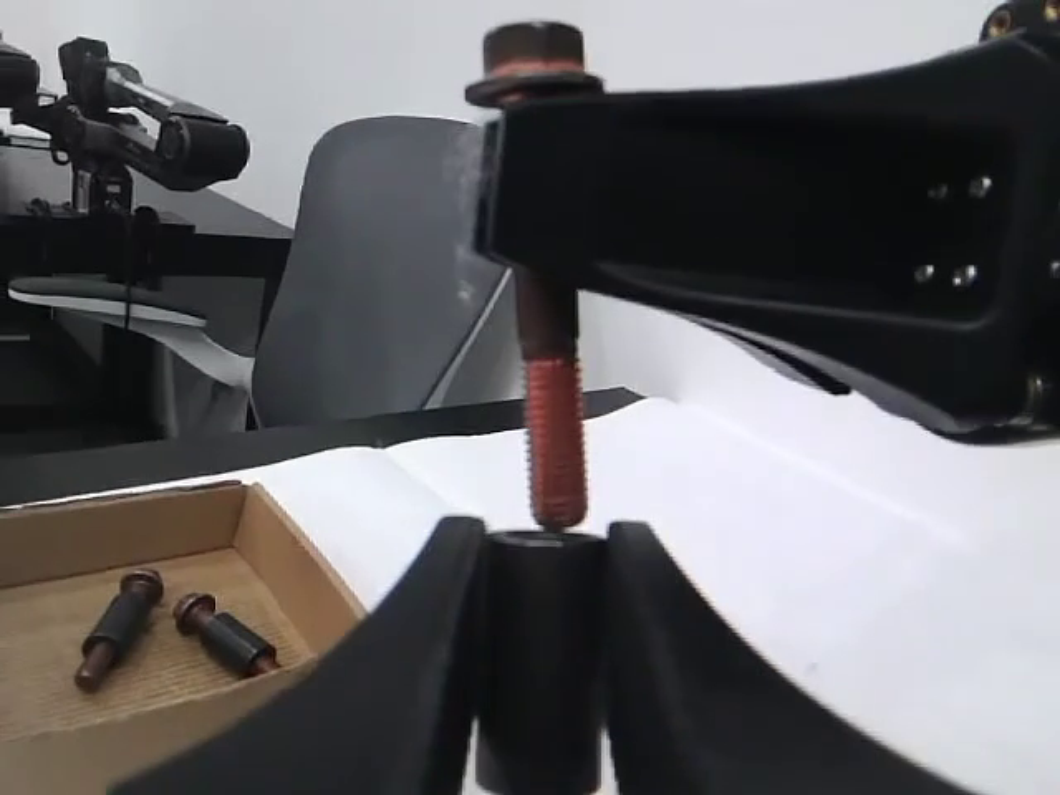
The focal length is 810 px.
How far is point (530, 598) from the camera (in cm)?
10.6
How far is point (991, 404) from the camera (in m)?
0.109
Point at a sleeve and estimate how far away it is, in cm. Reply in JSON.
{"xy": [537, 671], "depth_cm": 10.4}
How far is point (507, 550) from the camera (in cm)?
10.8
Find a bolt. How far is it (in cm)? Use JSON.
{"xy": [550, 436], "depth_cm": 12.2}
